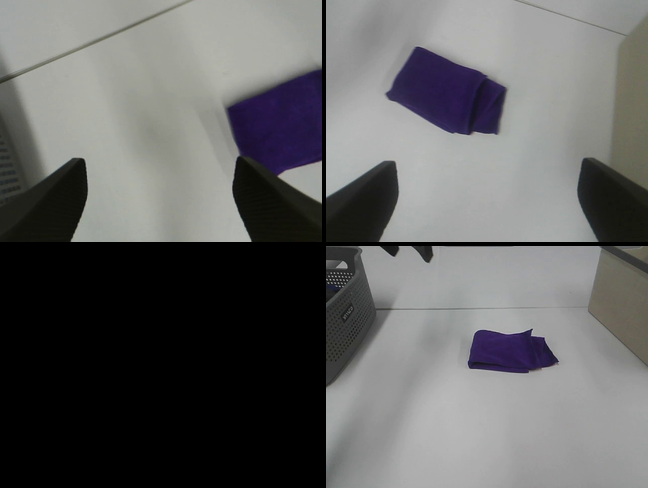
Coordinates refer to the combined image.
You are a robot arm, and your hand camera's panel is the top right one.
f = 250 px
- By how much, and which way, is the beige box seen at (x=631, y=91) off to the side of the gripper? Report lengths in meters. Reply in plain English.
- The left/right displacement of the beige box seen at (x=631, y=91) relative to the tool tip is 0.237 meters to the right.
- left/right distance from the fingertips to the whole towel seen at (x=446, y=91)
Report lengths in meters. Reply in plain English.
- The lateral shift required before the jaws line up with the whole towel seen at (x=446, y=91) is 0.066 meters to the left.
- After going 0.5 meters forward, am I still short of the whole towel seen at (x=446, y=91)?
- No.
